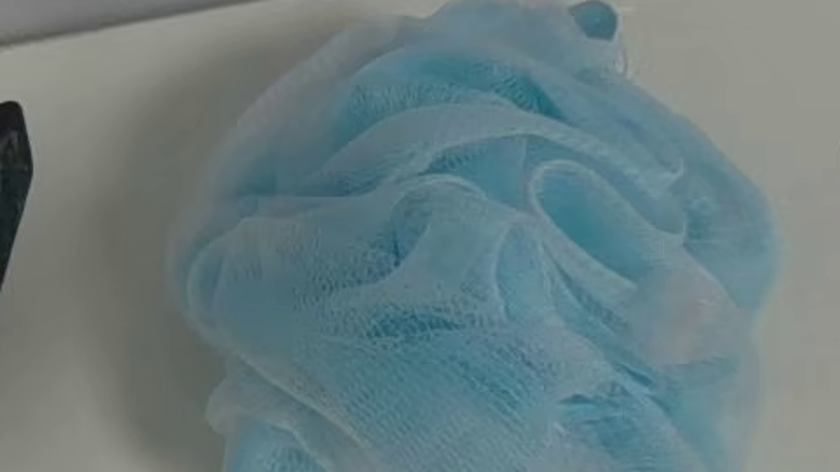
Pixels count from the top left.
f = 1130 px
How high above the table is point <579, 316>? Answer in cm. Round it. 10 cm
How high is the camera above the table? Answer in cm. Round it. 32 cm
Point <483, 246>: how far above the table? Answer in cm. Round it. 11 cm
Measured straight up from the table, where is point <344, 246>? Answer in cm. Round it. 10 cm
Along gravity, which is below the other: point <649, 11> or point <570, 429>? Point <649, 11>
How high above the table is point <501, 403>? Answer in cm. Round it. 10 cm
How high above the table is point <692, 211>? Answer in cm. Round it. 9 cm
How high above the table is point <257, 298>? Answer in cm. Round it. 8 cm
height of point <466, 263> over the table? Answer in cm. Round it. 11 cm
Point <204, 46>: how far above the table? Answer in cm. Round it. 0 cm
